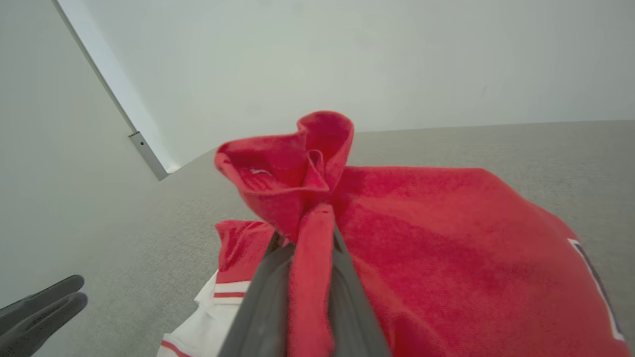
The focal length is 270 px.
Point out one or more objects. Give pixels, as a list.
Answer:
- garment [431,250]

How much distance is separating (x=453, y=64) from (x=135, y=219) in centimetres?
60.6

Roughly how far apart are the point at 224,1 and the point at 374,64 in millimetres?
404

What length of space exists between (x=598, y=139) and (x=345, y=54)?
45.3 centimetres

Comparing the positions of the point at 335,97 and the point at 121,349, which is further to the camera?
the point at 335,97

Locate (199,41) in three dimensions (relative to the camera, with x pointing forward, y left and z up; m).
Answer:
(0.776, 0.327, 0.378)

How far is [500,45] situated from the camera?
454mm

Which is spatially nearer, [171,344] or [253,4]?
[171,344]

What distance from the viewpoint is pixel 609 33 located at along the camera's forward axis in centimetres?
37.8

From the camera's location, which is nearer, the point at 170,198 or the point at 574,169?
the point at 574,169

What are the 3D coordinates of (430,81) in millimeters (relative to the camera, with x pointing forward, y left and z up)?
(532, -215, 184)

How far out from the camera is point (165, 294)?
0.822 feet

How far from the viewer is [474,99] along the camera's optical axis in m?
0.506

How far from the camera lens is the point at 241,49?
0.718m

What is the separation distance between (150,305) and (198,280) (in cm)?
5.2

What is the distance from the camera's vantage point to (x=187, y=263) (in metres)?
0.277

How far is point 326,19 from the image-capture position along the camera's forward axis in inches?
22.78

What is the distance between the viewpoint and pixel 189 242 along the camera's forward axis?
31.0 centimetres
